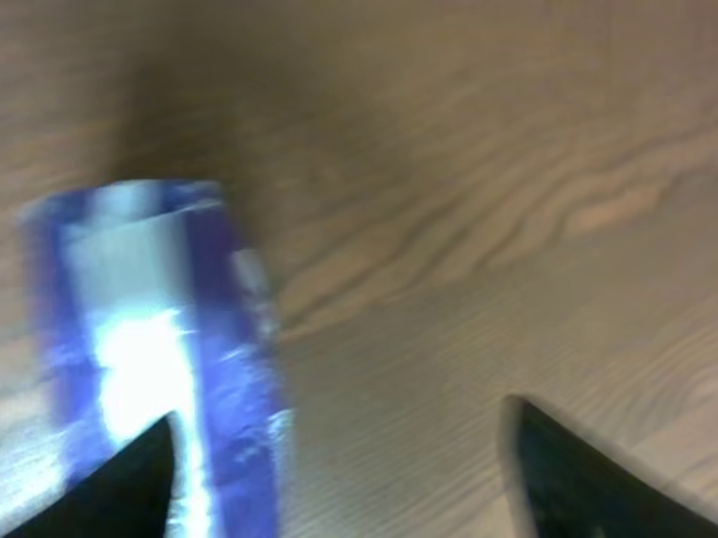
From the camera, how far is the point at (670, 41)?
38.7 centimeters.
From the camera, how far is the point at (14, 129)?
21.1 centimeters.
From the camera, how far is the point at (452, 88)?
30.7 centimeters.
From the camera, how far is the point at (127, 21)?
22.8 centimeters.
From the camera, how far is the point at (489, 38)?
31.6 centimeters.
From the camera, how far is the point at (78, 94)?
22.1 centimeters.
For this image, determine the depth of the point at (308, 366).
27.8 centimeters.
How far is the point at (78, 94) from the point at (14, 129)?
3.2 centimeters.
